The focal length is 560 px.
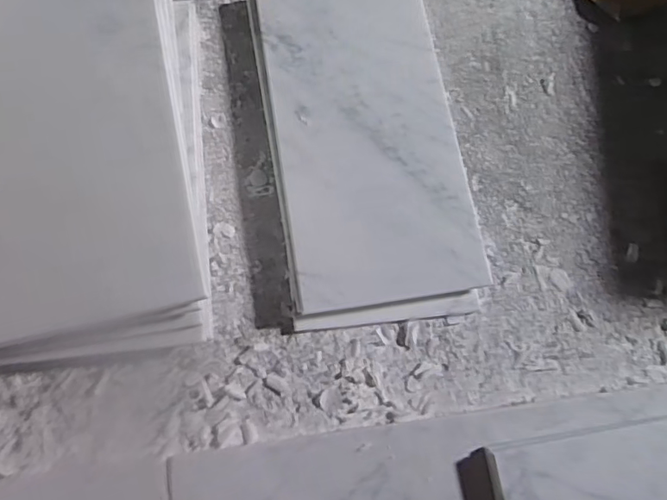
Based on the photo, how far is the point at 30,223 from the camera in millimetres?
371

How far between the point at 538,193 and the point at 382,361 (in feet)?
0.673

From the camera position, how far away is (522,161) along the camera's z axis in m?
0.505

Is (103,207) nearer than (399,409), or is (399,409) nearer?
(103,207)

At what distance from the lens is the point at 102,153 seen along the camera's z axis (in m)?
0.381

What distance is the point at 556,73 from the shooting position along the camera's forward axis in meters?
0.528

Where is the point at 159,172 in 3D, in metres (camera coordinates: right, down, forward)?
(-0.121, -0.054, 0.381)

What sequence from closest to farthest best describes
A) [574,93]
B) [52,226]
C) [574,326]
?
[52,226], [574,326], [574,93]

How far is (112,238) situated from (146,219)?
0.027 metres

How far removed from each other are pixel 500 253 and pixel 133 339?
302 mm

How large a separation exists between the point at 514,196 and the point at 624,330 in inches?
5.57

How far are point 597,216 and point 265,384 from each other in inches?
12.61

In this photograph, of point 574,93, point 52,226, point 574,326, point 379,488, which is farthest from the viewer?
point 574,93

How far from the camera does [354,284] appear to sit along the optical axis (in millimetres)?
453

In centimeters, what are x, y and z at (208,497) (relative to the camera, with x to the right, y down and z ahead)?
(-9.1, 17.8, 41.4)

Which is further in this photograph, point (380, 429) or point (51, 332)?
point (380, 429)

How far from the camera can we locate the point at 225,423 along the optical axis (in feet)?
1.413

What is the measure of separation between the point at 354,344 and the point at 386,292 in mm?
49

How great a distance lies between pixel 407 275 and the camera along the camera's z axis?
0.454 m

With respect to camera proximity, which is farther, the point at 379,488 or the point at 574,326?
the point at 574,326

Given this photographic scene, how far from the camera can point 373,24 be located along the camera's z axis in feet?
1.601

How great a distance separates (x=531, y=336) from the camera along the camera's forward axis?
0.466 metres

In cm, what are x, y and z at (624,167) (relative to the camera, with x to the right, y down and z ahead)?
(26.5, -7.6, 51.1)
